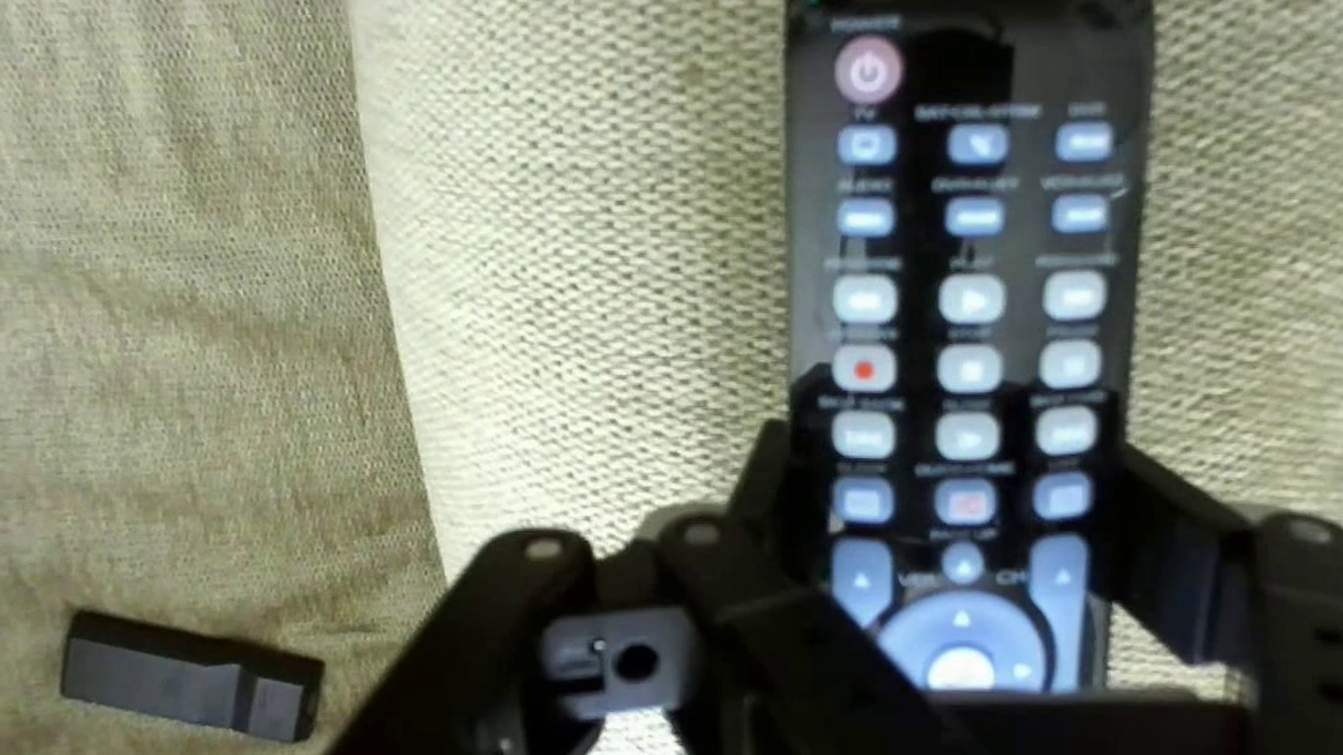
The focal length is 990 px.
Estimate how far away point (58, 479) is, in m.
0.497
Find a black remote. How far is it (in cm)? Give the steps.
Position in the image: (971, 39)
Edge pixels: (789, 313), (1131, 313)
Apparent size = 1131 − 789 = 342 px
Real size ≈ 4.8 cm
Distance = focal length × real size / apparent size = 990 × 4.8 / 342 = 13.9 cm
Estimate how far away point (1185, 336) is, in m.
0.200
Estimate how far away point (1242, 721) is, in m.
0.086
